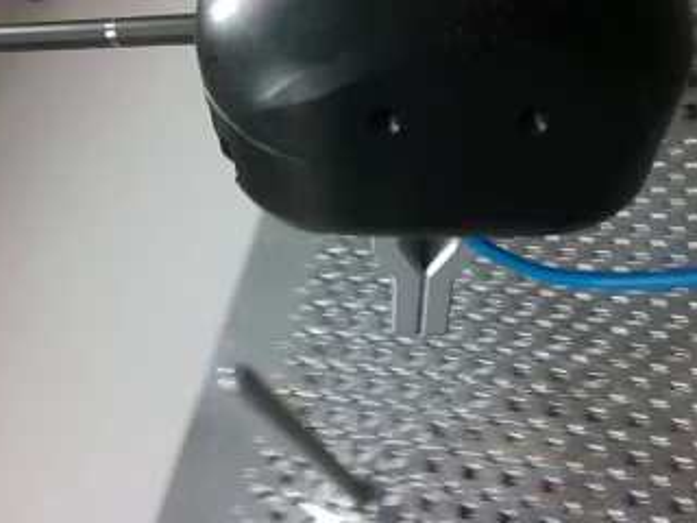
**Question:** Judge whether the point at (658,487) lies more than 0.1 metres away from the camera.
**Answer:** Yes

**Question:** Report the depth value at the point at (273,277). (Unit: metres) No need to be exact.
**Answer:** About 0.45 metres

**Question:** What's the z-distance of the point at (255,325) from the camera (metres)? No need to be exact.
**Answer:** About 0.43 metres

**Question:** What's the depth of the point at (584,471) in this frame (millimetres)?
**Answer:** About 328 millimetres

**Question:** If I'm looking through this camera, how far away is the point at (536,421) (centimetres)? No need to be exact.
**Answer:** About 35 centimetres

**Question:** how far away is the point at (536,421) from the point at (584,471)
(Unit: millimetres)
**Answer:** About 34 millimetres

